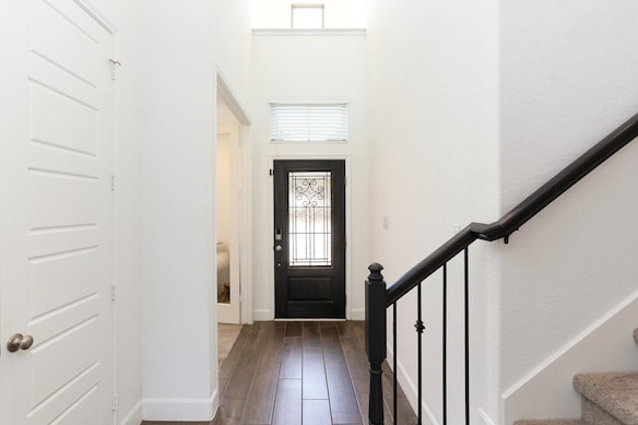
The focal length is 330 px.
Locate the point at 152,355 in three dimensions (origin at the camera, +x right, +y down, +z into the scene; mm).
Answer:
(-1123, 963, 2160)

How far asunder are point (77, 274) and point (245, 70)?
2.90m

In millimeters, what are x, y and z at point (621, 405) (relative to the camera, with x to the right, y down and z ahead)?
(1050, 674, 1173)

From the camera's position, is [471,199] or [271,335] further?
[271,335]

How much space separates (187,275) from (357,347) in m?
1.99

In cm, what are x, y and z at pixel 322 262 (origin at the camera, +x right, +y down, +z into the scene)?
(4, 65, 424)

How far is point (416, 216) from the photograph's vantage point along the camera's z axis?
2335 mm

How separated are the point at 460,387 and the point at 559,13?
1.74 m

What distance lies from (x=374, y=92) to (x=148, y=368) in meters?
3.41

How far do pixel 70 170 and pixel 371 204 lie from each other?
10.00ft

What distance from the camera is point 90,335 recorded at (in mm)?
1662

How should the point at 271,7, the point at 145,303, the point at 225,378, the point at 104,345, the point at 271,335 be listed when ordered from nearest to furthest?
1. the point at 104,345
2. the point at 145,303
3. the point at 225,378
4. the point at 271,335
5. the point at 271,7

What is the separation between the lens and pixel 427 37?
2.12 meters

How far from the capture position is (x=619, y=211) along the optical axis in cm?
136

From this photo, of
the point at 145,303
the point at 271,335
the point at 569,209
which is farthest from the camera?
the point at 271,335

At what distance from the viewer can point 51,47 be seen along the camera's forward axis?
1.40 meters

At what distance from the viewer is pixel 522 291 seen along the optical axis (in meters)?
1.36

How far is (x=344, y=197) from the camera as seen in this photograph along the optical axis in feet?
13.9

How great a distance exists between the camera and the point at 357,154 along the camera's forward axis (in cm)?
421

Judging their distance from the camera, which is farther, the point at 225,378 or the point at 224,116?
the point at 224,116

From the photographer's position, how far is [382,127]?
3.36 m

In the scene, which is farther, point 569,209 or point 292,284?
point 292,284

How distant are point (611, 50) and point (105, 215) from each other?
8.21 ft
